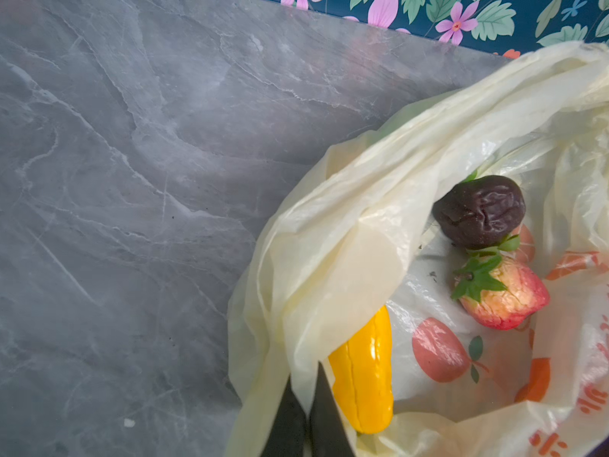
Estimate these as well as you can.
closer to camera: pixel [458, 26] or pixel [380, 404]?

Pixel [380, 404].

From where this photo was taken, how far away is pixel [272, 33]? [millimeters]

296mm.

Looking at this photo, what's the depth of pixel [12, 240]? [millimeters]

163mm.

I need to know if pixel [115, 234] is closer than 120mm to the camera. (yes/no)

No.

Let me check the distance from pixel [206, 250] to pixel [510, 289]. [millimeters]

215mm.

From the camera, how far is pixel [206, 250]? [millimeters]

185mm.

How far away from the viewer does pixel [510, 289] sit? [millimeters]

175mm.

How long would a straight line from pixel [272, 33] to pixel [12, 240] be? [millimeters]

292mm.

